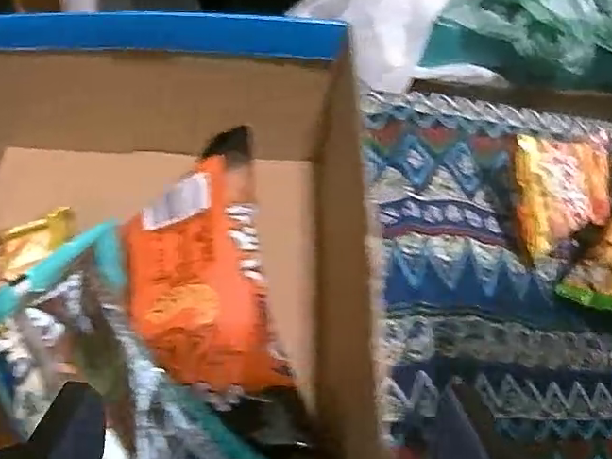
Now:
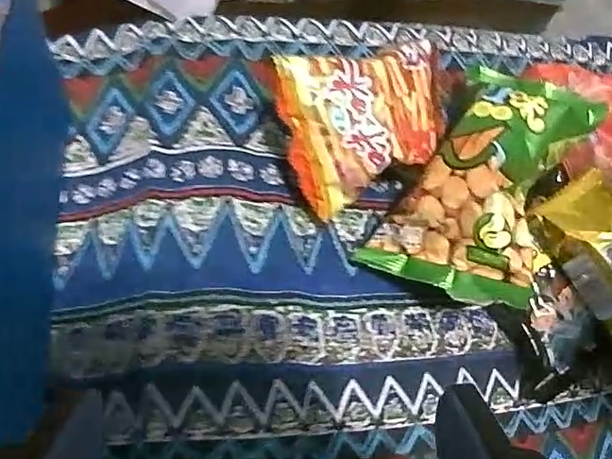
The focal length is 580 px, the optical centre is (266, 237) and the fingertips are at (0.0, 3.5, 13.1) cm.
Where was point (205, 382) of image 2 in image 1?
[462, 373]
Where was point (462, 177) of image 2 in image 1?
out of view
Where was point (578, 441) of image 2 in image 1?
out of view
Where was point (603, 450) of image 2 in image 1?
out of view
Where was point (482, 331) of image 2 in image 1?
out of view
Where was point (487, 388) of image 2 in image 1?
out of view
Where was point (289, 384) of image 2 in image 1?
[516, 379]
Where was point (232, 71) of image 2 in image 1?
[459, 141]
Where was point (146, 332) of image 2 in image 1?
[418, 333]
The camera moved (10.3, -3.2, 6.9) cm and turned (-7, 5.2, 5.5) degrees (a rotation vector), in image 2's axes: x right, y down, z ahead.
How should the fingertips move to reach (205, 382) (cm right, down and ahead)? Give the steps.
Match in image 1: (462, 373)
Lens distortion: too large to triangulate
Depth by eye ≈ 22.5 cm
Right of the camera ≈ -2.4 cm
Down from the camera ≈ 5.8 cm
Offset = (right, down, depth) − fingertips = (-2.4, 5.8, 22.5) − (0.0, 3.5, 13.1) = (-2.4, 2.3, 9.4) cm
Between the fingers? no
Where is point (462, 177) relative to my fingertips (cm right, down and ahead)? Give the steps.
Match in image 1: out of view, so can't triangulate
Depth by eye ≈ 22.8 cm
Right of the camera ≈ 8.1 cm
Down from the camera ≈ -2.5 cm
Offset = (right, down, depth) − fingertips = (8.1, -2.5, 22.8) − (0.0, 3.5, 13.1) = (8.1, -6.0, 9.7) cm
Between the fingers? no
